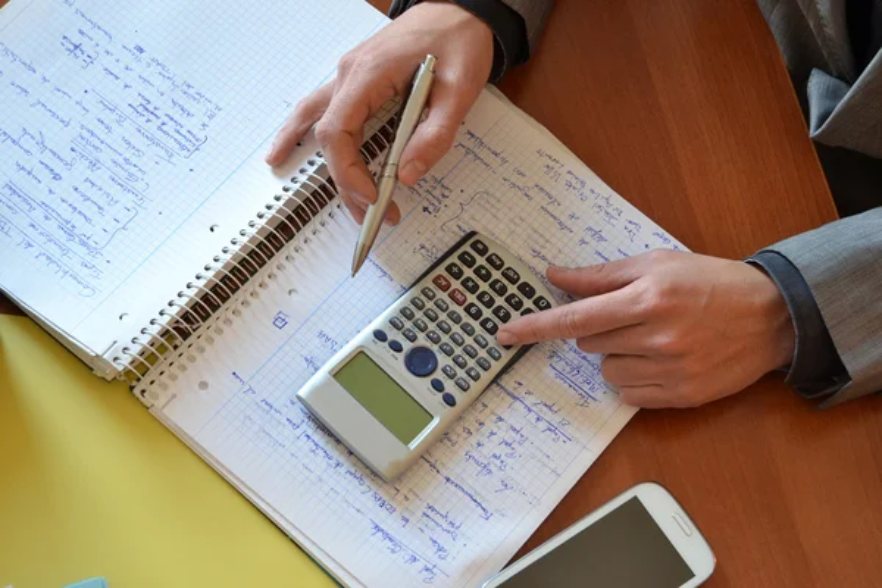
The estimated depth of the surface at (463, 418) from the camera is 28.9 in.
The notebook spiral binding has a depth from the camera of 29.2 in.
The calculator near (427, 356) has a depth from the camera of 28.7 in.
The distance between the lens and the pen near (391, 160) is 28.5 in.
